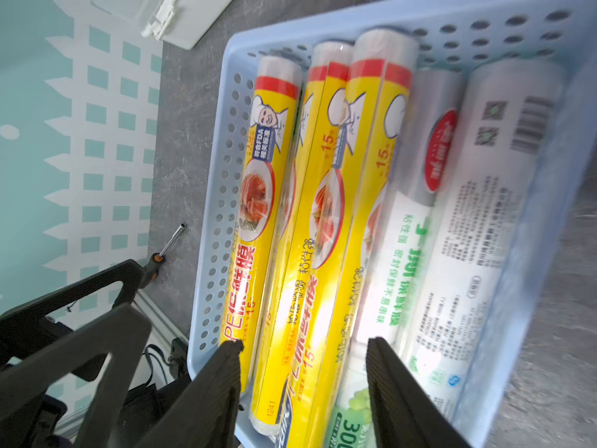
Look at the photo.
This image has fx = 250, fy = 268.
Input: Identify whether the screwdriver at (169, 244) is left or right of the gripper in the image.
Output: Left.
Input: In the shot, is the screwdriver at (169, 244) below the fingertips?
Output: No.
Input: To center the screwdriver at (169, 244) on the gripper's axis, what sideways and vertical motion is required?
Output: 9.9 inches to the left; 6.5 inches down.
